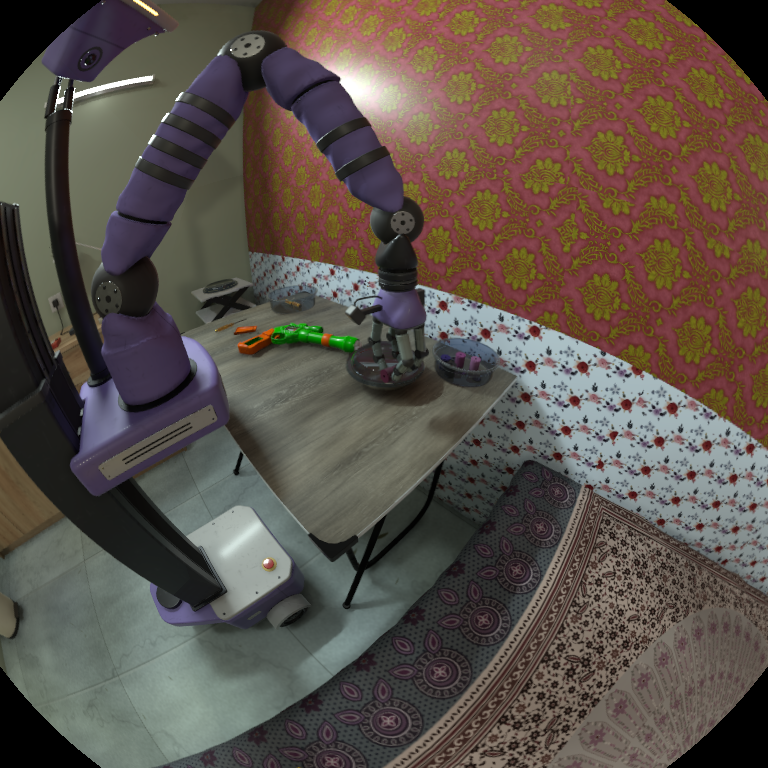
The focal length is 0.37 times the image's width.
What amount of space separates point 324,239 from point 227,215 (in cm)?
85.9

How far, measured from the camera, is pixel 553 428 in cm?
67.8

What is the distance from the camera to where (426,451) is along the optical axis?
47.8 centimetres

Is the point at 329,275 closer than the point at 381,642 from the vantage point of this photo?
No

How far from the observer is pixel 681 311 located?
341 mm

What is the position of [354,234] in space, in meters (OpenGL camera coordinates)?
(-0.101, 0.512, -0.890)

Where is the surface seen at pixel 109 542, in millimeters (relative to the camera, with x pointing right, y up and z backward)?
(-511, -295, -298)

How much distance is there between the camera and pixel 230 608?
1.794 feet

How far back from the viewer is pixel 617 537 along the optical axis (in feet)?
1.63

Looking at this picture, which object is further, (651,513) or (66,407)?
(651,513)

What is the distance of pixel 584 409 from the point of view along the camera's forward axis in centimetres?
59.4

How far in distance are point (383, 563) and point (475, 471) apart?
1.602 ft

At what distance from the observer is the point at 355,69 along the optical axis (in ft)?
1.74

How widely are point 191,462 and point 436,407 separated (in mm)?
1367

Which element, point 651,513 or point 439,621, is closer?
point 439,621

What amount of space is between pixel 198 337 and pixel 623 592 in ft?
4.72

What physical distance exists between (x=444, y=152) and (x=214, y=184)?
137.0cm

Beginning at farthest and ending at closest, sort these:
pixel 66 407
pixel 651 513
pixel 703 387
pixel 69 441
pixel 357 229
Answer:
pixel 357 229, pixel 651 513, pixel 703 387, pixel 66 407, pixel 69 441

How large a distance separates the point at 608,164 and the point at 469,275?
0.45 meters

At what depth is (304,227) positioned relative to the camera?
1056 millimetres

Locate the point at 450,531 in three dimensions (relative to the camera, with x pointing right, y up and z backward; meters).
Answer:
(0.271, -0.602, -1.046)

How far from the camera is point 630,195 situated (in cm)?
32.4

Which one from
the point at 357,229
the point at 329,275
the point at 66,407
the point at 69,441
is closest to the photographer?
the point at 69,441
